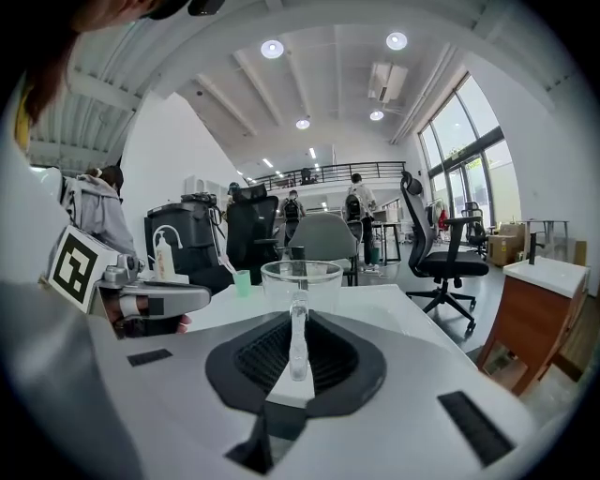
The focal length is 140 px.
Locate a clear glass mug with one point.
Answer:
(300, 278)

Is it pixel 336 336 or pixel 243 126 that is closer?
pixel 336 336

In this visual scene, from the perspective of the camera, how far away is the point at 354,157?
17.501 ft

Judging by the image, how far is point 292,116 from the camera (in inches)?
182.12

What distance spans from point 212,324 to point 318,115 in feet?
22.403

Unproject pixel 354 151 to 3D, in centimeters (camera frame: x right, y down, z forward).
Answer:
(228.5, -374.4, 523.3)

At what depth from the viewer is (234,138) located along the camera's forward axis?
487.7 centimetres

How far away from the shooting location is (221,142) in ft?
15.144

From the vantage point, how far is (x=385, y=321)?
0.286 meters

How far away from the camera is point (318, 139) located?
519.1 cm

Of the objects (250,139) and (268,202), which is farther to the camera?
(250,139)

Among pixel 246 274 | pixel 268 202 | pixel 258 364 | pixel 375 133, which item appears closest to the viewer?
pixel 258 364

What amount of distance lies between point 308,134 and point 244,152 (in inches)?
114.79

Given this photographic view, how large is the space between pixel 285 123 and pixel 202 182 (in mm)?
4596

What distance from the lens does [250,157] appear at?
5.663 meters

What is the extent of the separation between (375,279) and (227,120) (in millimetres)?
6831

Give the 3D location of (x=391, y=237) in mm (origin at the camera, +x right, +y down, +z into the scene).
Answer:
(1879, -41, 2655)

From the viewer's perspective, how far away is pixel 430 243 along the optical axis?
2.994 ft
